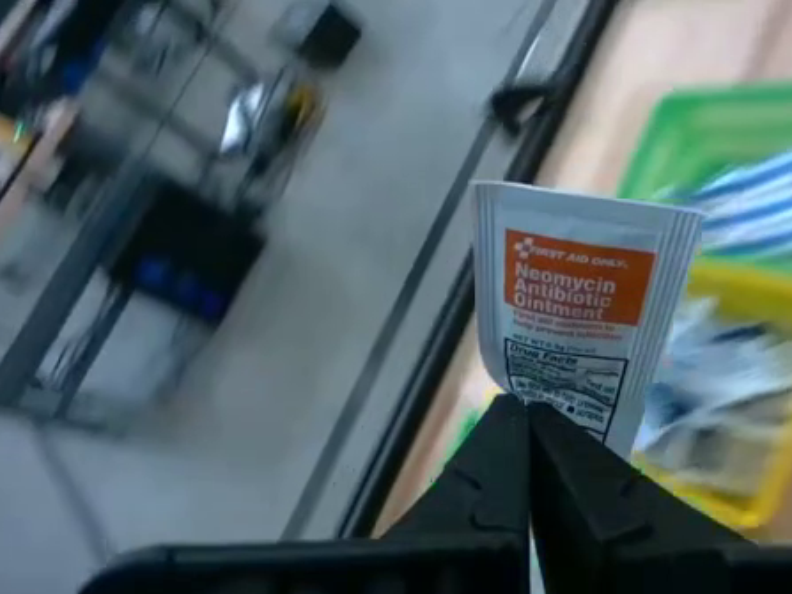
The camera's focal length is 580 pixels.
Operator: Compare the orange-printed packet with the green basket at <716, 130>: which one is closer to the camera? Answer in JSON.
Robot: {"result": "orange-printed packet"}
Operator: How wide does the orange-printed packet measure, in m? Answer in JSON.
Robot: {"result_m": 0.031}
